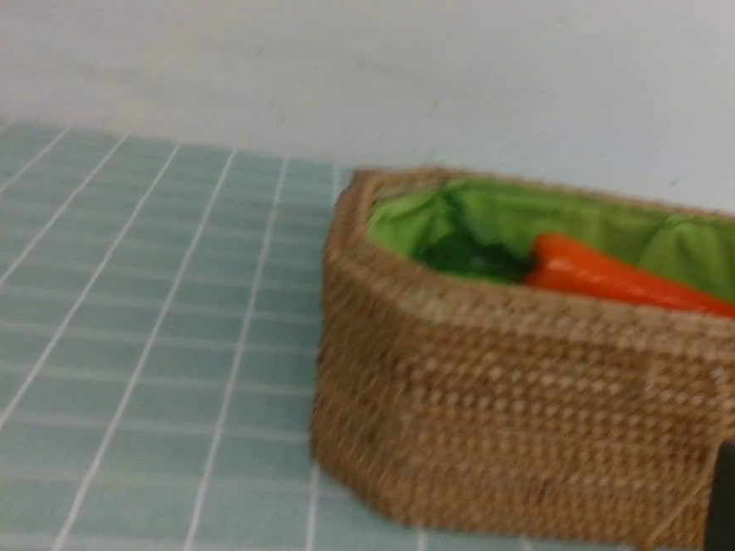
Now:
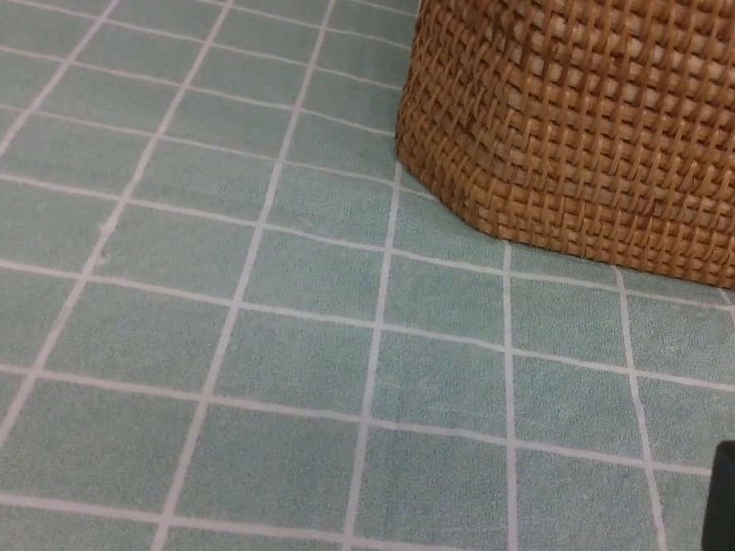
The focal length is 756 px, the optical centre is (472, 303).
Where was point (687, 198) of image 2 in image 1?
[571, 477]
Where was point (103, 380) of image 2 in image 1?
out of view
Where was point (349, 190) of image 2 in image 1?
[271, 502]
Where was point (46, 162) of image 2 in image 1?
out of view
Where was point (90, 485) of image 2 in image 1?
out of view
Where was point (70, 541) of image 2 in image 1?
out of view
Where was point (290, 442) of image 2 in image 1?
out of view
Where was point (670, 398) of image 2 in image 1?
out of view
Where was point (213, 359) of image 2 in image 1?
out of view
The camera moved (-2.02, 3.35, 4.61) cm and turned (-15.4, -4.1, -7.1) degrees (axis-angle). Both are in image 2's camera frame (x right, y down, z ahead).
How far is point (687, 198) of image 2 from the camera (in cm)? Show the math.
In image 1: (571, 477)
Lens distortion: small
With the camera's turn undone = (571, 477) rotated by (15.4, 4.1, 7.1) degrees = (614, 286)
Parallax in y = 286 − 198 = 88 px
Pixels from centre = 286 − 303 = -17 px
Depth = (focal length × move down − pixels from centre × move ahead) / parallax = (756 × 3.35 − (-17) × 4.61) / 88 = (2532.6 − (-78.37)) / 88 = 2610.97 / 88 = 29.7 cm
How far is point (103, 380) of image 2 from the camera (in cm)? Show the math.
In image 1: out of view, so can't triangulate
Depth ≈ 23.2 cm
